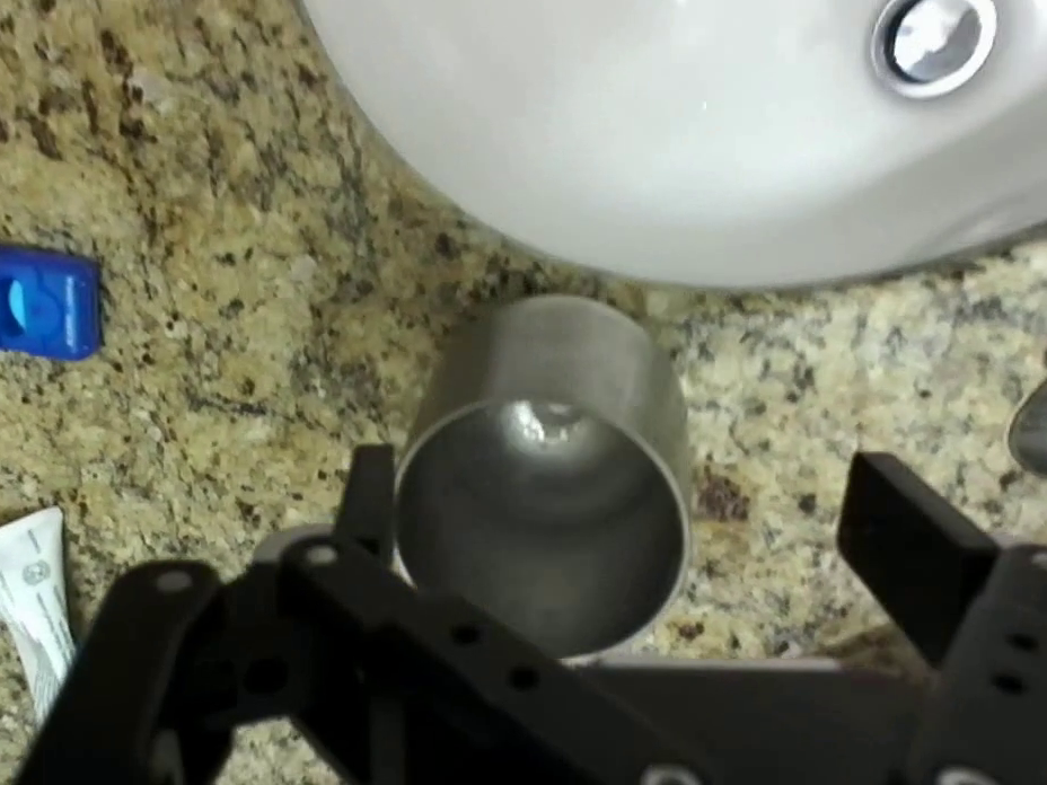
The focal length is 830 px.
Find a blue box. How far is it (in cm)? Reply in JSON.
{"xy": [28, 300], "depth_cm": 31.9}
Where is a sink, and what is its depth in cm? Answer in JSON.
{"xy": [676, 141], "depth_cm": 28.4}
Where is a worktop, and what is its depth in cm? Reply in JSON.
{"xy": [222, 356], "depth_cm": 33.3}
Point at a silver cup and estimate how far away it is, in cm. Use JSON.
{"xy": [546, 468], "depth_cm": 30.4}
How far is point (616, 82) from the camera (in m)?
0.280
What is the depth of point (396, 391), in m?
0.326
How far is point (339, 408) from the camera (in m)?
0.333
